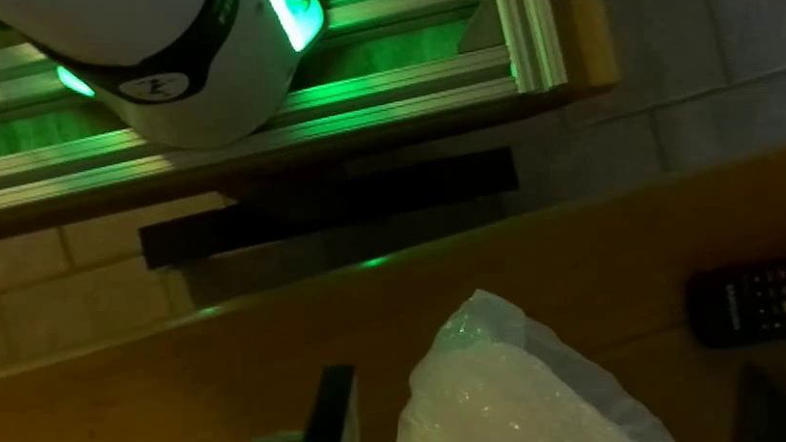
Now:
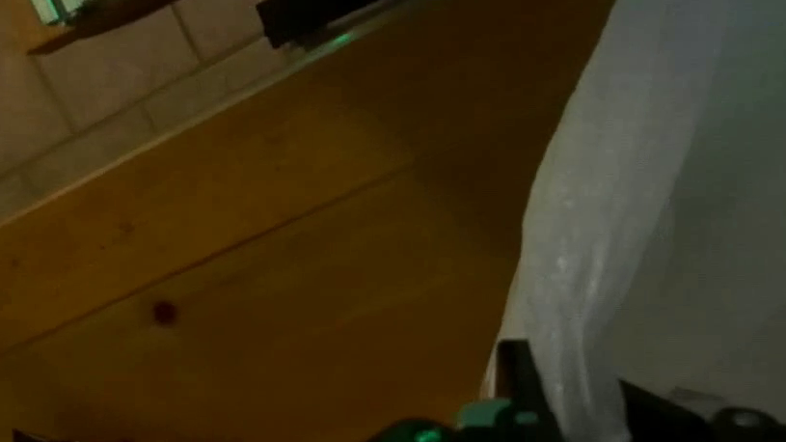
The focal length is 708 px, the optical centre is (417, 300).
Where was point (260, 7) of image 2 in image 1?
[143, 231]
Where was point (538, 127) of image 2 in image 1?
[372, 428]
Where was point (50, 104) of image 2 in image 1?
out of view
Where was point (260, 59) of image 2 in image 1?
[137, 273]
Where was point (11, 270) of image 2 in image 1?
out of view
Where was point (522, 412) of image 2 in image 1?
on the gripper
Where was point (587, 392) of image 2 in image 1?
on the gripper
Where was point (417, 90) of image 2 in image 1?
[256, 374]
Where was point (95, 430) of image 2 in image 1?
out of view
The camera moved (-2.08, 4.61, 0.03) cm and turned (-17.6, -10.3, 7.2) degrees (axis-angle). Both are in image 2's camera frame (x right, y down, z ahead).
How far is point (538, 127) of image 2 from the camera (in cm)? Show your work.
Same point in image 1: (372, 428)
Lens distortion: small
Corrected for the turn = (372, 428) rotated by (17.6, 10.3, -7.2) degrees = (503, 205)
Parallax in y = 205 - 127 = 78 px
Pixels from centre = 205 - 300 = -95 px
Depth = (focal length * move down - pixels from centre * move ahead) / parallax = (708 * 4.61 - (-95) * 0.03) / 78 = (3263.88 - (-2.85)) / 78 = 3266.73 / 78 = 41.9 cm
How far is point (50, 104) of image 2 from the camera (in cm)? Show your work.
Same point in image 1: out of view, so can't triangulate
Estimated depth: about 141.4 cm
